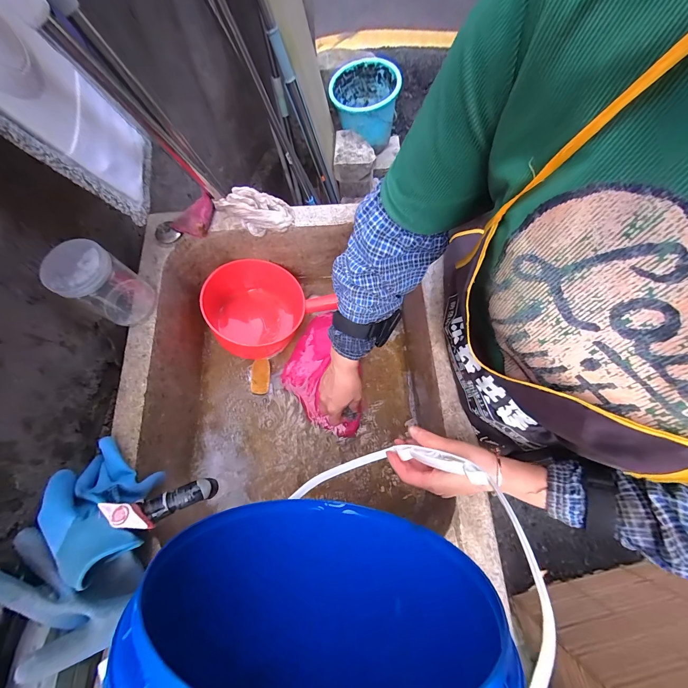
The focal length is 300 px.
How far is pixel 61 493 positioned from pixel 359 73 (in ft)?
6.281

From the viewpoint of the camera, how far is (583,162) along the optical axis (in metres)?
0.157

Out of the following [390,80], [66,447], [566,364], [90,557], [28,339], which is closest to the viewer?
[566,364]

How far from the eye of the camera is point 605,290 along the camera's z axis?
17.0 centimetres

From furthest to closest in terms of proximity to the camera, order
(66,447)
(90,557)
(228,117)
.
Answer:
(228,117)
(66,447)
(90,557)

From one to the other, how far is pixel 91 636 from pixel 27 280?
41.5 cm

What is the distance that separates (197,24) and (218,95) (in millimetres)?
170

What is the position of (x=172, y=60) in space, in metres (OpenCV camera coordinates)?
(-0.395, -0.651, 0.686)

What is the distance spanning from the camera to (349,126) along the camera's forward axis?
146.0 cm

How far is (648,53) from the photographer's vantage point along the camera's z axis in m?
0.130

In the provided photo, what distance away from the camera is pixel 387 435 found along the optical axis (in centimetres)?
61.1

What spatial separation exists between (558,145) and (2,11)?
1.604ft

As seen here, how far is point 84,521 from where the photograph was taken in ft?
1.097

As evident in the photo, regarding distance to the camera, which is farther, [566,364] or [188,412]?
[188,412]

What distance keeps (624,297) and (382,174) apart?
169.0 centimetres

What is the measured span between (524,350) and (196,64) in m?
1.058

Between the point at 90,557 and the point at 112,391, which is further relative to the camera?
the point at 112,391

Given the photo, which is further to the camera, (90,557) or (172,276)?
(172,276)

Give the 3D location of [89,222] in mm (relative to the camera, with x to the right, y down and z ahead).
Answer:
(-412, -197, 483)

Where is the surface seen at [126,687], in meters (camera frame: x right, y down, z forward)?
(-0.122, 0.192, 0.167)

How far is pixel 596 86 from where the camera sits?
14.4cm

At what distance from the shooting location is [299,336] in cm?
69.6

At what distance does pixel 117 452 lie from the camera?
16.92 inches
